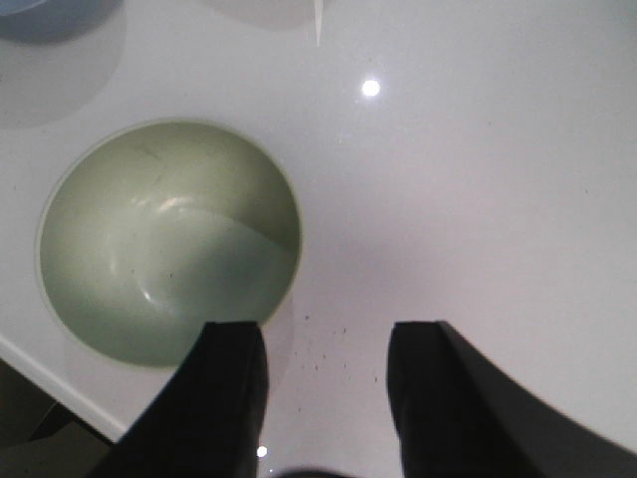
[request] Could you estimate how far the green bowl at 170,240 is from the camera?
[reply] 293 millimetres
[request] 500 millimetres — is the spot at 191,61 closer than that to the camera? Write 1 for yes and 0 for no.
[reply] 1
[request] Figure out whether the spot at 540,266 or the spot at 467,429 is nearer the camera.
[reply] the spot at 467,429
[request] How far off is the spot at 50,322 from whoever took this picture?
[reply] 294 millimetres
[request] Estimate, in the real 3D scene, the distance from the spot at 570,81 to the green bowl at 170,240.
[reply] 284 millimetres
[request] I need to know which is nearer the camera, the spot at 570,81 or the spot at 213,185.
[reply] the spot at 213,185
